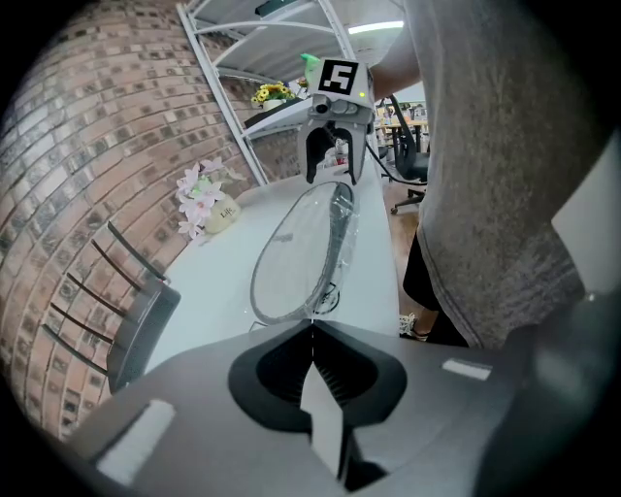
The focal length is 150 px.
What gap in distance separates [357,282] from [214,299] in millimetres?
214

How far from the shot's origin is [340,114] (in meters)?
0.176

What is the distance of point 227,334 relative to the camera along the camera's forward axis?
0.498 feet

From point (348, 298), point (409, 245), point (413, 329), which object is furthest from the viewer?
point (409, 245)

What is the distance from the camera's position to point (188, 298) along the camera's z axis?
224 millimetres

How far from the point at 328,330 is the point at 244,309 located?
0.131 m

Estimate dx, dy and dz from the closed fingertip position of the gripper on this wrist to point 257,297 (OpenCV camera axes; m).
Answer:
(-0.077, 0.014, 0.070)

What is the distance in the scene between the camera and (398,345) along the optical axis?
61 millimetres

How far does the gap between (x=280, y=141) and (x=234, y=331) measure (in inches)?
48.55

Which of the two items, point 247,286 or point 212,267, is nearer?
point 247,286

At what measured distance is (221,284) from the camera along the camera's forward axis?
0.730ft

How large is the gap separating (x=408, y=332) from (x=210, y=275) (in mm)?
832

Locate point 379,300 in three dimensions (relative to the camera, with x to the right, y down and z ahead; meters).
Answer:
(0.067, 0.053, 0.129)

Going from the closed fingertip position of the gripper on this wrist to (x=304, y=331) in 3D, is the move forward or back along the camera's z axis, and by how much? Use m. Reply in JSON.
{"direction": "back", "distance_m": 0.020}

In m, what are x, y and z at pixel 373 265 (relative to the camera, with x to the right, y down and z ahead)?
(0.072, 0.022, 0.160)

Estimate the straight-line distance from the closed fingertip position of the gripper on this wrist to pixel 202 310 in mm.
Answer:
206

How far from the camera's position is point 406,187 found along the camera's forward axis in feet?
5.246

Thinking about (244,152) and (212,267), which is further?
(244,152)

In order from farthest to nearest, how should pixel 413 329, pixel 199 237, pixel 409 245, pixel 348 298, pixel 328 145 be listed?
pixel 409 245, pixel 413 329, pixel 199 237, pixel 328 145, pixel 348 298

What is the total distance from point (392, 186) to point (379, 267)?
2.020 m

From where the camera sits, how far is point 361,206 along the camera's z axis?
0.254 m

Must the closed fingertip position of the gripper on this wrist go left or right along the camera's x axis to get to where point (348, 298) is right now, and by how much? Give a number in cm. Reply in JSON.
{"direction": "right", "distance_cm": 3.2}

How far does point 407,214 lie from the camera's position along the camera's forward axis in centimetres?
127.8

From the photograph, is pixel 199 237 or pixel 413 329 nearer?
pixel 199 237

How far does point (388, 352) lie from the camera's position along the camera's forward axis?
57mm

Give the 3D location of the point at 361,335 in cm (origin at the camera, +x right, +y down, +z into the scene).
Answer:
(3.2, 5.6, 8.0)

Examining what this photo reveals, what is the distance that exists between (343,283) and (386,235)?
9.1 centimetres
